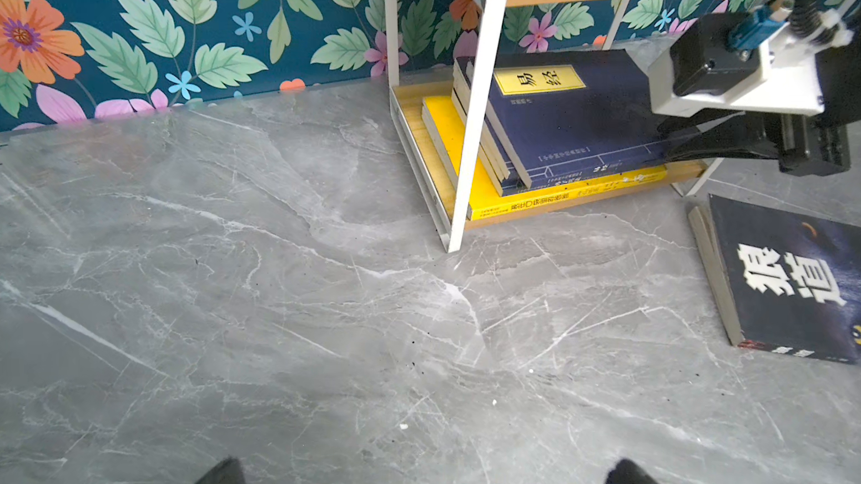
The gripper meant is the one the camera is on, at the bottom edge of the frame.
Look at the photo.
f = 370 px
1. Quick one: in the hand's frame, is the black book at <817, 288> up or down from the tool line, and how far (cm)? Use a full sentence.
The TCP, moving up or down in the gripper frame to center on the black book at <817, 288>, needs to go 8.6 cm down.
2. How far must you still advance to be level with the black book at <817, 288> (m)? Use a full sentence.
Along the tool axis, the black book at <817, 288> sits beyond the tool tip by 0.240 m.
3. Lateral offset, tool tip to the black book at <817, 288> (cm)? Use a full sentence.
I need to move sideways to line up with the black book at <817, 288>, and the move is 36.2 cm right.
